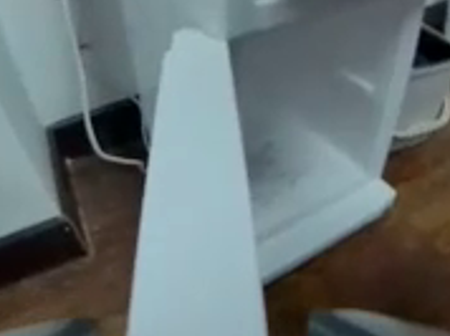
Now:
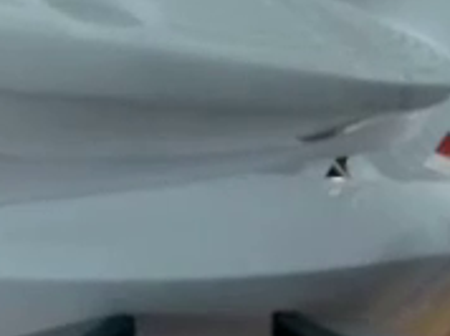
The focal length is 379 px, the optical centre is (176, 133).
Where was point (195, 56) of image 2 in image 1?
out of view
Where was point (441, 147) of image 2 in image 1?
out of view
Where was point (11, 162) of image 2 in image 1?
out of view
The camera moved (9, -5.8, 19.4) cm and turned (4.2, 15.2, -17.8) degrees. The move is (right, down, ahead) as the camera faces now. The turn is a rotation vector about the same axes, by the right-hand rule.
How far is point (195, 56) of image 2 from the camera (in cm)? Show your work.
Match in image 1: out of view, so can't triangulate
Estimated depth ≈ 6.6 cm
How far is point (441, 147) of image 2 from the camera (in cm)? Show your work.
Match in image 1: out of view, so can't triangulate
Estimated depth ≈ 69.4 cm
